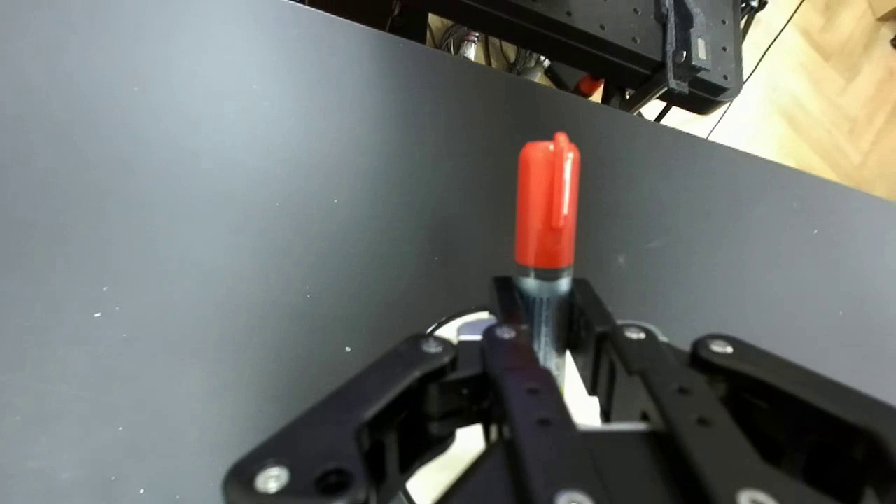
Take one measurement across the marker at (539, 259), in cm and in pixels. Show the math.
Physical span ≈ 1.8 cm
Opposite edges: (515, 258), (573, 261)
Apparent span = √((573 - 515)² + (261 - 258)²) = 58 px
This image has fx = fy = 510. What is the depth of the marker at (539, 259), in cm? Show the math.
Distance = focal length × physical span / apparent span = 510 × 1.8 / 58 = 15.8 cm
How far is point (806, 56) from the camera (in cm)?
184.8
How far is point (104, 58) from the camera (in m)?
0.28
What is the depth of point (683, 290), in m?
0.36
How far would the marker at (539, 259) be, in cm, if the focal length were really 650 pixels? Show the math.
Distance = focal length × physical span / apparent span = 650 × 1.8 / 58 = 20.2 cm
